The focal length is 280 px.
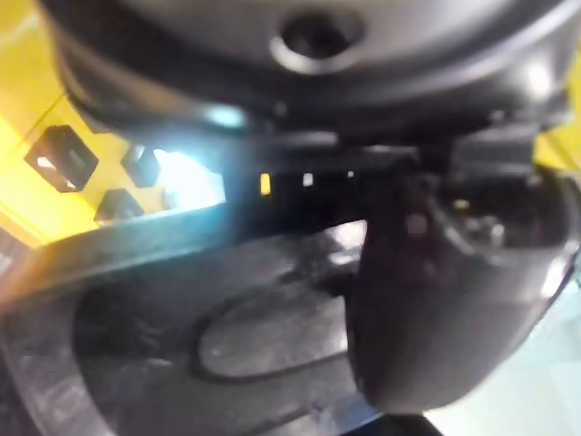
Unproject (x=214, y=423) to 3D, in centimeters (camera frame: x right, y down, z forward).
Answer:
(-2.9, 7.8, 10.6)

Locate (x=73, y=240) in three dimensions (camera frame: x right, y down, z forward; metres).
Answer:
(-0.061, 0.006, 0.081)

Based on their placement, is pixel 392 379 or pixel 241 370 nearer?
pixel 392 379

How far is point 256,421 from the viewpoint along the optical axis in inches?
4.23

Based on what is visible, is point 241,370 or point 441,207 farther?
point 241,370

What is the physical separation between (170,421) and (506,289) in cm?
11.8

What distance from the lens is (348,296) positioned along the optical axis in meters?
0.089

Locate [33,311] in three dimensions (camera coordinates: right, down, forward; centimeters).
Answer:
(-6.7, 2.4, 7.4)

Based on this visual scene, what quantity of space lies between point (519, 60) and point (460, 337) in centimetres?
4.6

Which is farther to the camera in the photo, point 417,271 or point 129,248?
point 129,248

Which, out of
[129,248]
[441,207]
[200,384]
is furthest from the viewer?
[200,384]

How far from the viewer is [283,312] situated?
0.300ft

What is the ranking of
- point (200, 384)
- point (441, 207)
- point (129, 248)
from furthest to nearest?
point (200, 384) > point (129, 248) > point (441, 207)

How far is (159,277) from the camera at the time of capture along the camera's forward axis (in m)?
0.078

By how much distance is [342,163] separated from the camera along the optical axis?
0.178 ft

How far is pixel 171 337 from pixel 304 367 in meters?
0.049

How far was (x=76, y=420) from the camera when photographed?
9.2 cm

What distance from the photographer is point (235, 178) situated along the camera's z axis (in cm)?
8.2

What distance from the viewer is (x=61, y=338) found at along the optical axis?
0.081 meters

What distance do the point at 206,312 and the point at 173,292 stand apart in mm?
12

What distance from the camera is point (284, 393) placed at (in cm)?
11.0

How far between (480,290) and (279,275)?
5.2 cm
